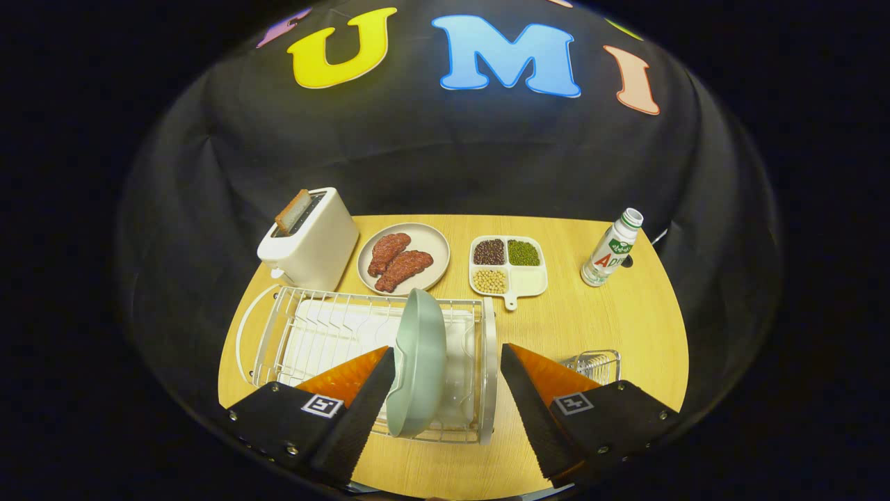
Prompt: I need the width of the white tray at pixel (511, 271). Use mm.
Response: 158 mm

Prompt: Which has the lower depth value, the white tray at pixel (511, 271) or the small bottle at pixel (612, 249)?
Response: the small bottle

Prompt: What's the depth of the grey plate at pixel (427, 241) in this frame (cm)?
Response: 51.2 cm

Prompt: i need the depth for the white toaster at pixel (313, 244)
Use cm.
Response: 35.8 cm

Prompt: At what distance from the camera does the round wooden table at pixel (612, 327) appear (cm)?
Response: 34.0 cm

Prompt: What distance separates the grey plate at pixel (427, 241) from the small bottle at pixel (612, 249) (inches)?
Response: 15.1 in

